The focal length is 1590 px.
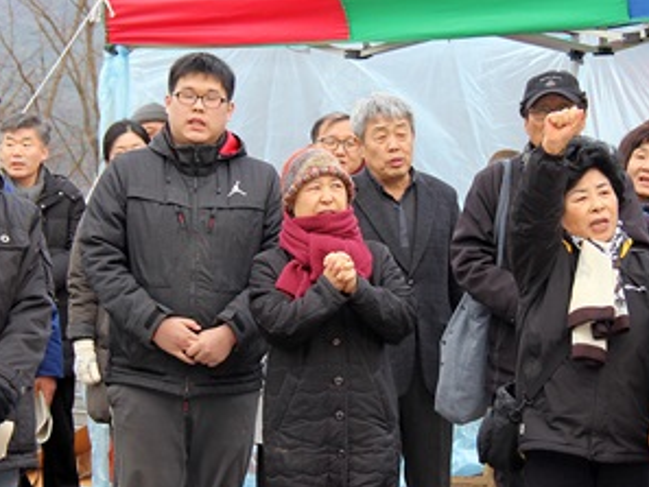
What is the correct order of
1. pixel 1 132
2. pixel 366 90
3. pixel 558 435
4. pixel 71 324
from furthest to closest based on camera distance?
pixel 366 90 > pixel 1 132 > pixel 71 324 > pixel 558 435

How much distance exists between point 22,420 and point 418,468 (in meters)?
1.93

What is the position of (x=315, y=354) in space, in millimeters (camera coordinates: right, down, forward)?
(-27, 342, 4895)

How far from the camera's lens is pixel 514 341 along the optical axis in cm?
526

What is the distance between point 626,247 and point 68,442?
368 cm

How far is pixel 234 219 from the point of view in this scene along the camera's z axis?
494cm

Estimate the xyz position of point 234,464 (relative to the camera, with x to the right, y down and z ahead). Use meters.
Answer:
(-0.28, 0.69, 4.99)

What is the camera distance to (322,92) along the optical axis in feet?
28.3

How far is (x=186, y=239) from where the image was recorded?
4892mm

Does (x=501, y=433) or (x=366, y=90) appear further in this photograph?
(x=366, y=90)

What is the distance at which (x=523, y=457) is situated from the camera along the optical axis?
4.69 metres

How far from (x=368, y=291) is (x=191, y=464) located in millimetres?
792

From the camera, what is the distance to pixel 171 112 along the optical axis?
5.02 meters

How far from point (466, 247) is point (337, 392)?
2.47 ft

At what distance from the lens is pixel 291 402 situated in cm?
489

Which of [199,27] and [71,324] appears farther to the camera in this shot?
[199,27]

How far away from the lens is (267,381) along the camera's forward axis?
5.03m

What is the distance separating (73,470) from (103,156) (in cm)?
163

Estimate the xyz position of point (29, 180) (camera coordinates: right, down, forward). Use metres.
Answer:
(-1.29, -0.28, 7.05)

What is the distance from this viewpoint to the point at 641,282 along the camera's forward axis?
4560 mm

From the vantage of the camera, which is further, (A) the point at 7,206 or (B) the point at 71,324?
(B) the point at 71,324

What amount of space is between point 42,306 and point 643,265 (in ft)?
5.64

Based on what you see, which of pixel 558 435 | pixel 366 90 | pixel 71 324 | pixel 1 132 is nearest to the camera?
pixel 558 435
